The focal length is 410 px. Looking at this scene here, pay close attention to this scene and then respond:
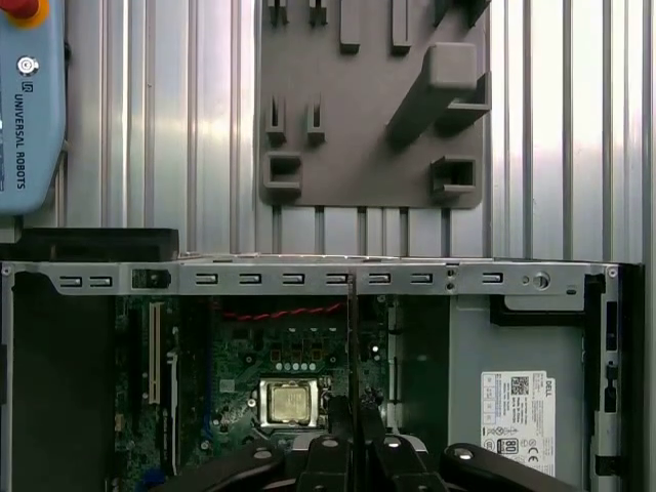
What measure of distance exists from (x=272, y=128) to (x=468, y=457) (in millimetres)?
303

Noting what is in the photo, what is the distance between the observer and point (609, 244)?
386 mm

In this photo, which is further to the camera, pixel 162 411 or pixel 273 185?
pixel 273 185

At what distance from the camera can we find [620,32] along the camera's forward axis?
15.31 inches

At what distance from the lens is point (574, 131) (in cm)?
38.6

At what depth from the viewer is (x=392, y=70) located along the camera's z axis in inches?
14.69

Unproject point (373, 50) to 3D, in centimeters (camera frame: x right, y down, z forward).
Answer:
(4.3, -18.5, 37.2)

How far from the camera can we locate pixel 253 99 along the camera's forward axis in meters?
0.375

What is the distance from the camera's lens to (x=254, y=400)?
36.2 cm

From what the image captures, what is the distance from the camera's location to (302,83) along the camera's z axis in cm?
37.1

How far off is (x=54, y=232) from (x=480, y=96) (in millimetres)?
338

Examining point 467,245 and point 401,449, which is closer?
point 401,449

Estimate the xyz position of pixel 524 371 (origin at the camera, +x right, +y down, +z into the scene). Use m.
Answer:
(0.111, 0.068, 0.227)

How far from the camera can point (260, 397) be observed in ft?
1.181

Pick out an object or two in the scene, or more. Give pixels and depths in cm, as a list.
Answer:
- processor [289, 403]: 35.9 cm
- pendant [31, 103]: 33.6 cm

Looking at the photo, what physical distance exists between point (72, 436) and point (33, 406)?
0.069 meters

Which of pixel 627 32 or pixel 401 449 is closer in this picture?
pixel 401 449

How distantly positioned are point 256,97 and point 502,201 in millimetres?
250
